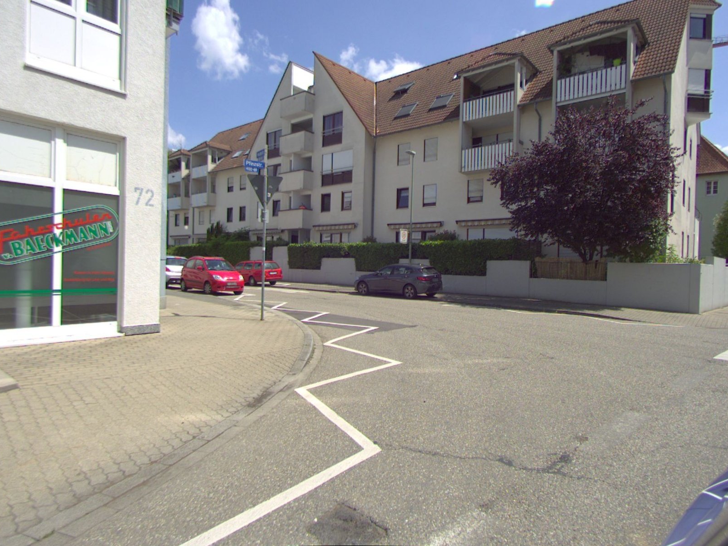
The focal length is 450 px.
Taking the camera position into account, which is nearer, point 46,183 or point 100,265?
point 46,183

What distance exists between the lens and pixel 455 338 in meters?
9.14

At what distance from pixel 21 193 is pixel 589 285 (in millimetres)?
18333

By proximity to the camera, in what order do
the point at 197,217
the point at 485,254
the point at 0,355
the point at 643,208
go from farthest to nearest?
the point at 197,217, the point at 485,254, the point at 643,208, the point at 0,355

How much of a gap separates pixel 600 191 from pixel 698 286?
15.0ft

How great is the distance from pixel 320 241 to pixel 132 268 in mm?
24282

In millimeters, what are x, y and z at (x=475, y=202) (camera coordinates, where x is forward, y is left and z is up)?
(25411, -6231, 3826)

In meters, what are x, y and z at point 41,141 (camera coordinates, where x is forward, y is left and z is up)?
(6.90, 5.01, 1.96)

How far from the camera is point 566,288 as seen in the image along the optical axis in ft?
61.7

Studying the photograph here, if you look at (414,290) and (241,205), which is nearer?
(414,290)

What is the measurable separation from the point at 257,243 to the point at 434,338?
84.6ft

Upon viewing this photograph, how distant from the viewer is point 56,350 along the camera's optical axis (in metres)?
6.34

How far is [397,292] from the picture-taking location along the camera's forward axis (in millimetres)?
19741

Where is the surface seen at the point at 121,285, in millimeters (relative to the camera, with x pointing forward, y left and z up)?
(7831, 4259, -205)

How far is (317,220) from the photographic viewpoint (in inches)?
1268

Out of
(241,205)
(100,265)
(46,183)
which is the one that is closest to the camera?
(46,183)

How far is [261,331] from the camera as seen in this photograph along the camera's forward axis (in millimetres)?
8894

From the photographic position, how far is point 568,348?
8.32m

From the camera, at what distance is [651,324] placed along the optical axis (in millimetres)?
12537

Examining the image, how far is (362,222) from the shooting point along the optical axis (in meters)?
29.5

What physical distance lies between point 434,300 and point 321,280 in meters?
11.3

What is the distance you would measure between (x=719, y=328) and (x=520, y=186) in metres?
9.05

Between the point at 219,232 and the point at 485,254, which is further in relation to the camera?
the point at 219,232
